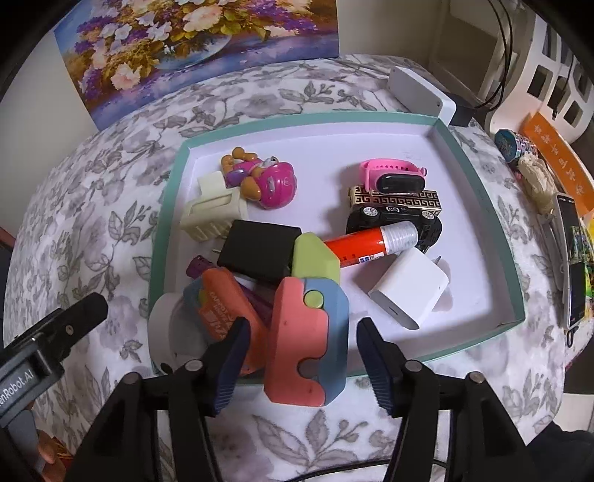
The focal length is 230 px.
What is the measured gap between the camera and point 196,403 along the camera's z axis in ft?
0.187

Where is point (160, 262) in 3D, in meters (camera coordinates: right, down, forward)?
(-0.116, 0.001, 0.164)

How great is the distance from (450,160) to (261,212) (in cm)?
20.9

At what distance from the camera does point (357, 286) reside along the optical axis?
0.165 meters

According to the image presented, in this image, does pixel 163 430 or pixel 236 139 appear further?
pixel 236 139

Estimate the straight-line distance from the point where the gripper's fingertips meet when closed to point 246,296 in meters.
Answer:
0.042

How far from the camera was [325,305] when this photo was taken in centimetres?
11.7

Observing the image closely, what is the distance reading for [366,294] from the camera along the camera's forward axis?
0.532ft

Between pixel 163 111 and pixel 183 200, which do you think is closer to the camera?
pixel 183 200

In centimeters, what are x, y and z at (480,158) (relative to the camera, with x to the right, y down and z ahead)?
(23.3, -13.4, 20.7)

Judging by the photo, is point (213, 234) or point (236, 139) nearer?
point (213, 234)

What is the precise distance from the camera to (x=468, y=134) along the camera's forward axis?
0.224 m

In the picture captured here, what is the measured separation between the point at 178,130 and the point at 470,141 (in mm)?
415

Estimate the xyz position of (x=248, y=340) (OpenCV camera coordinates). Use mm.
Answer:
(-26, 40, 108)

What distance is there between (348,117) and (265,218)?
139 mm

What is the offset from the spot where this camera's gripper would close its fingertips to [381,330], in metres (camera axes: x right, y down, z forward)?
(0.057, 0.014, 0.024)

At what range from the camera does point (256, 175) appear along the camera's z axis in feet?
0.543

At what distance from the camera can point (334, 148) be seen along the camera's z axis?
0.213 meters

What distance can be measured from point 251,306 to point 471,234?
20.1 centimetres

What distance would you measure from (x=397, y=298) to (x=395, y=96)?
0.985 ft

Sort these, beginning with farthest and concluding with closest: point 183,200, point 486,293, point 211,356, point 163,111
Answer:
1. point 163,111
2. point 183,200
3. point 486,293
4. point 211,356

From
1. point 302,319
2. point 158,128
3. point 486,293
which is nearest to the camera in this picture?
point 302,319

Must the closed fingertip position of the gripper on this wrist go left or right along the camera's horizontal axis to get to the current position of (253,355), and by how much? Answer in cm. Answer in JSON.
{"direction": "left", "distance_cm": 2.8}

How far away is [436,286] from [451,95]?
11.28 inches

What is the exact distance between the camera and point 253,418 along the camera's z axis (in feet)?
0.455

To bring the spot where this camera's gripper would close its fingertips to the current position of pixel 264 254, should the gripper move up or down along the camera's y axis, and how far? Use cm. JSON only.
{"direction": "up", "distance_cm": 4.1}

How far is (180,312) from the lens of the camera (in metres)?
0.132
